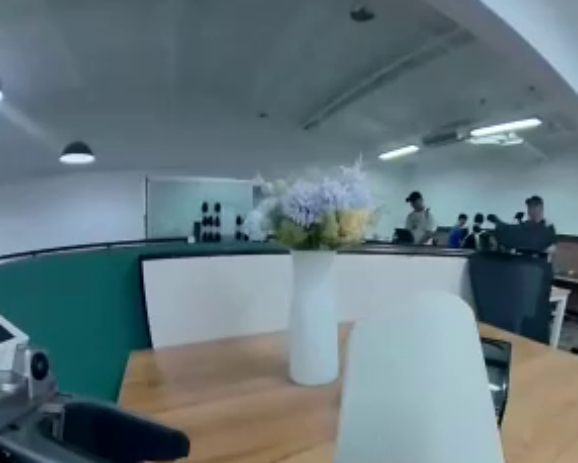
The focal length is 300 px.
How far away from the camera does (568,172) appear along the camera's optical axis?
355.8 cm

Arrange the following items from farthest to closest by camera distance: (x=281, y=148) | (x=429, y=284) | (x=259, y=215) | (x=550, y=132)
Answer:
1. (x=281, y=148)
2. (x=550, y=132)
3. (x=429, y=284)
4. (x=259, y=215)

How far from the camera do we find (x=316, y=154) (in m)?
6.836

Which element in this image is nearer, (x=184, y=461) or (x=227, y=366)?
(x=184, y=461)

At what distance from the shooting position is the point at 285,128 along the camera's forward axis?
262.44 inches

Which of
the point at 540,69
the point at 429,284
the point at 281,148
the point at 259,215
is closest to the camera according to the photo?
the point at 259,215

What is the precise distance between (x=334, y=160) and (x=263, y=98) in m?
2.055

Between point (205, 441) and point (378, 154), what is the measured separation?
651.6 centimetres

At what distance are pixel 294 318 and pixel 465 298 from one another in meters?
0.850

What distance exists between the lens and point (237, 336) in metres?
0.766

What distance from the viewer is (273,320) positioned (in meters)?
0.801

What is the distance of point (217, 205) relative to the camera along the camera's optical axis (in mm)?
6656

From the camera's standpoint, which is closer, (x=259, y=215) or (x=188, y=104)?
(x=259, y=215)

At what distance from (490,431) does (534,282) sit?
1.333 metres

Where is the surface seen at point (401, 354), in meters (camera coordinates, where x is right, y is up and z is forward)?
(0.035, -0.040, 0.091)

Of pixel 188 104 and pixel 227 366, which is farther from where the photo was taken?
pixel 188 104

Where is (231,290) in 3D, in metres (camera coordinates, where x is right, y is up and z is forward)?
(-0.141, -0.135, 0.769)

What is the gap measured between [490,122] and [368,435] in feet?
17.550

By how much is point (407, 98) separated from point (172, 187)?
175.43 inches

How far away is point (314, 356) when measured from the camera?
1.637ft

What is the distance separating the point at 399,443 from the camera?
0.068m

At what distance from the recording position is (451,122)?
190.76 inches

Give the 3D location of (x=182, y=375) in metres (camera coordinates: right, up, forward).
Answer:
(-0.217, -0.255, 0.572)
